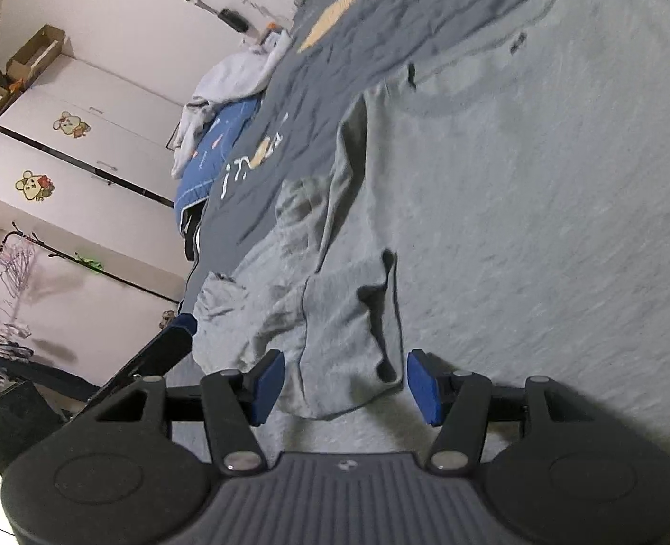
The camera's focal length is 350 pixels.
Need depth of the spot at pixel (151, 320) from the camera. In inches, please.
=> approximately 81.3 inches
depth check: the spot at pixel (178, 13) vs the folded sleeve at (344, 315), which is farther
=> the spot at pixel (178, 13)
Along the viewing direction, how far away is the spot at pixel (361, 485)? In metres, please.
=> approximately 0.050 metres
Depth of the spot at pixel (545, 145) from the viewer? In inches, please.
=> approximately 5.3 inches
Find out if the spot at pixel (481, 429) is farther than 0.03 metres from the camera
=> yes
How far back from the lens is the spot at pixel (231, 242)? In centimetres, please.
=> approximately 50.7 centimetres
